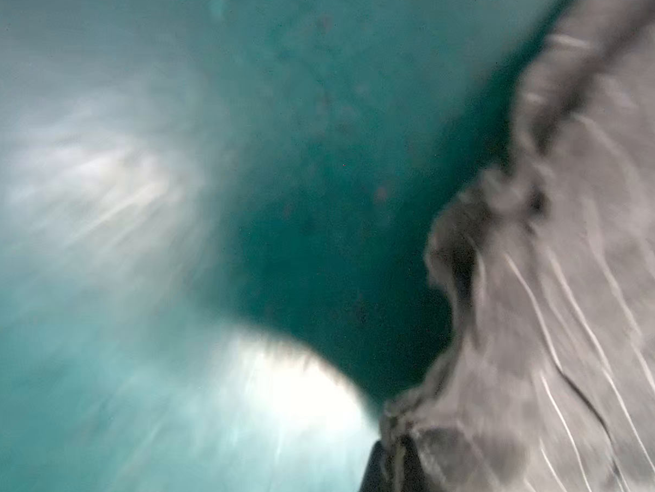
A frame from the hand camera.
### Compute the depth of point column 262, row 100 in camera coordinates.
2.6 in

### Tell me if point column 482, row 269 is nearer to the camera than 7 in. Write 1 for yes and 0 for no.
1

### Guess how far point column 340, row 80 is from the lens.
2.6 in

### Range to point column 268, row 280?
3.2 in

